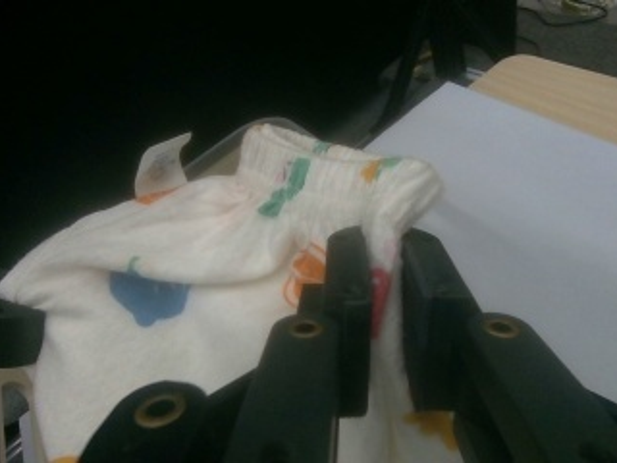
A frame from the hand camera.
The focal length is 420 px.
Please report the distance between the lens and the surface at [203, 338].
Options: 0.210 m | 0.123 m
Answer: 0.123 m
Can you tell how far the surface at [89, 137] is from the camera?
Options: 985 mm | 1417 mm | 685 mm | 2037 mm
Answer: 985 mm
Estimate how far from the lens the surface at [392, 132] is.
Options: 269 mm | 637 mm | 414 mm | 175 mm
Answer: 414 mm
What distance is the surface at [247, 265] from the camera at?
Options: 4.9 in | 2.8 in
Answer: 4.9 in
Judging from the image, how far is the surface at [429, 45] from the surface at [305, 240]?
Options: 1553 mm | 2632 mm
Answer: 1553 mm
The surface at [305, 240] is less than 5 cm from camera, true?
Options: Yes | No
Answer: No
